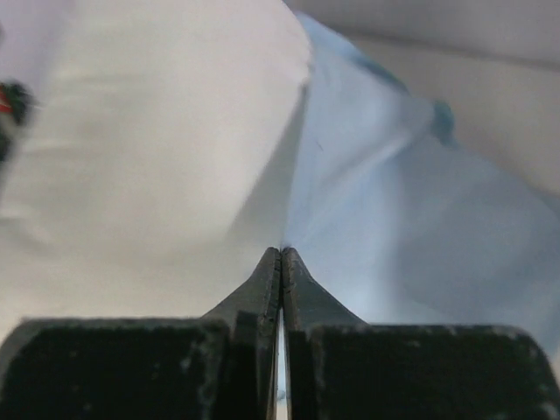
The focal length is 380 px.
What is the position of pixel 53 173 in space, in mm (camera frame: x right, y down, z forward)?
(-117, -19, 194)

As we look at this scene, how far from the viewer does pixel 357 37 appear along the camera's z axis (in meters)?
0.73

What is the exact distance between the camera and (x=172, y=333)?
0.03 m

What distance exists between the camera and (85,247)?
0.627 feet

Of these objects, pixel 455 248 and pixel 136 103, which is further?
pixel 455 248

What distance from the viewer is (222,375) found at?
37 millimetres

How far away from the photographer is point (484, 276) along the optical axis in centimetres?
48.7

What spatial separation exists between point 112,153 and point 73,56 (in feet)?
0.20

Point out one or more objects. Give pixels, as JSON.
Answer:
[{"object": "pillowcase", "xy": [416, 220]}, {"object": "pillow", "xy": [144, 157]}]

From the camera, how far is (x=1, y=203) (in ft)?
0.62

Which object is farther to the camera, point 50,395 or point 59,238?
point 59,238

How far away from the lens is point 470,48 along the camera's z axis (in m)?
0.69

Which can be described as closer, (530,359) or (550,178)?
(530,359)

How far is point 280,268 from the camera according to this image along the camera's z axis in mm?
118

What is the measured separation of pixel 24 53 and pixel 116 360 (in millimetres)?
949

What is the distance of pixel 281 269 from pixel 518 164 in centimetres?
64.1

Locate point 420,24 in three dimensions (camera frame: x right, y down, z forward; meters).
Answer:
(0.255, -0.338, 0.678)

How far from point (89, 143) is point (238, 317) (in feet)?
0.53
